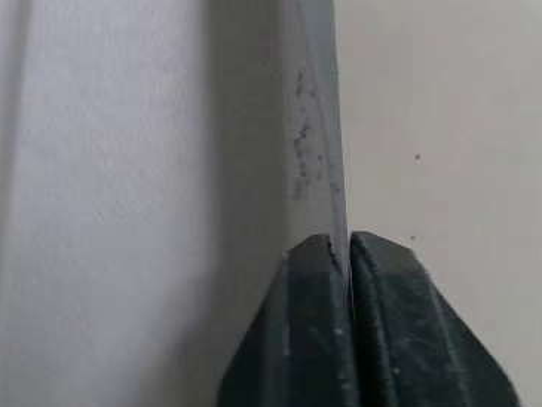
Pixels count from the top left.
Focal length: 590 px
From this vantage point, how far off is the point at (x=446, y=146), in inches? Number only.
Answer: 4.6
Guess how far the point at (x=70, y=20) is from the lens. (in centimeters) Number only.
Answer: 12.0
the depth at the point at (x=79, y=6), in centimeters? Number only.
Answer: 12.1
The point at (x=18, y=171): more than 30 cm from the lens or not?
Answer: no
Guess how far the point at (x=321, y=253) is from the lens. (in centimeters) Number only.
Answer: 9.7
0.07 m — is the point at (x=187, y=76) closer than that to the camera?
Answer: no
